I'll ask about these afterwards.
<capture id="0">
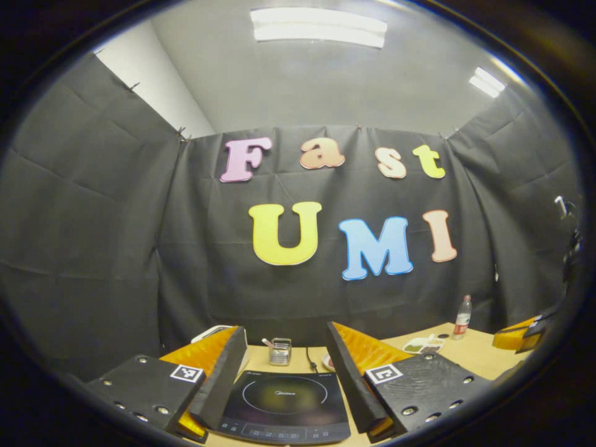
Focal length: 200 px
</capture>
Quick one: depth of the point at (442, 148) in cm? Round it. The picture puts the point at (442, 148) at a depth of 119 centimeters.
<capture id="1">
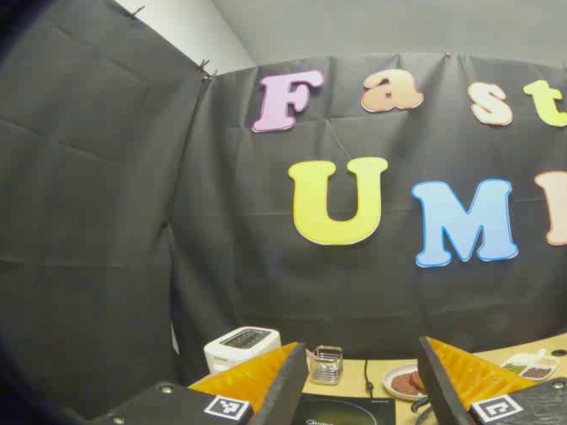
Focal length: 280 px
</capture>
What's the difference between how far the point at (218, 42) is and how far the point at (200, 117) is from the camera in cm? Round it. Along the depth axis, the point at (218, 42) lies beyond the point at (200, 117) by 65 centimeters.
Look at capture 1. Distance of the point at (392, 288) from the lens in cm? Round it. The point at (392, 288) appears at a camera distance of 80 centimeters.
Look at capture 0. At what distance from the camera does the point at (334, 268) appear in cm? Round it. The depth of the point at (334, 268) is 89 centimeters.
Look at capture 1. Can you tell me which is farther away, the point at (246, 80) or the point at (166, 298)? Seen from the camera, of the point at (246, 80) and the point at (166, 298) the further one is the point at (246, 80).
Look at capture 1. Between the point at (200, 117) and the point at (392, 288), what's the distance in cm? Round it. In the real scene, the point at (200, 117) and the point at (392, 288) are separated by 119 centimeters, point to point.
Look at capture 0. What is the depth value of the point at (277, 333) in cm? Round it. Measured from the camera, the point at (277, 333) is 79 centimeters away.
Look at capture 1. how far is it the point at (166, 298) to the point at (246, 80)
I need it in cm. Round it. The distance separating the point at (166, 298) and the point at (246, 80) is roughly 118 centimeters.
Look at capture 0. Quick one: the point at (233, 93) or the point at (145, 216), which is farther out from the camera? Of the point at (145, 216) and the point at (233, 93), the more remote from the camera is the point at (233, 93).
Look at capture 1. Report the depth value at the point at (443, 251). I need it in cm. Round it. The point at (443, 251) sits 76 centimeters from the camera.
